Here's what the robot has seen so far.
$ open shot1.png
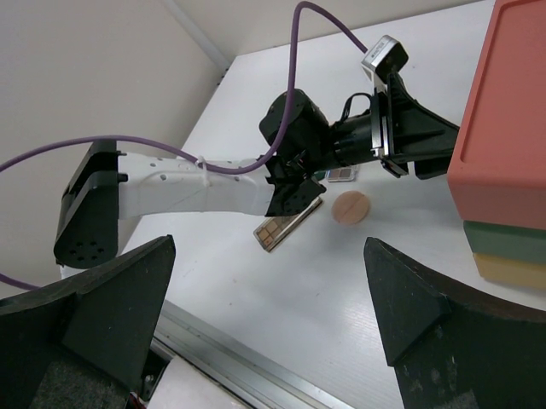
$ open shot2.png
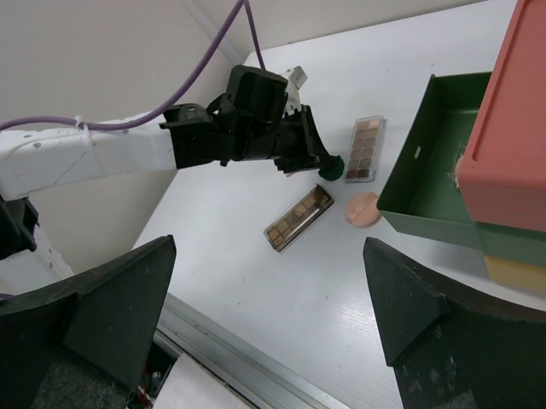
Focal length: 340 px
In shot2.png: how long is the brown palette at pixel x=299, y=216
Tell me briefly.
around 13.1 cm
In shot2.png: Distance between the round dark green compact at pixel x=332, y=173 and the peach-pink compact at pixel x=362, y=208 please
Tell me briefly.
Close to 9.5 cm.
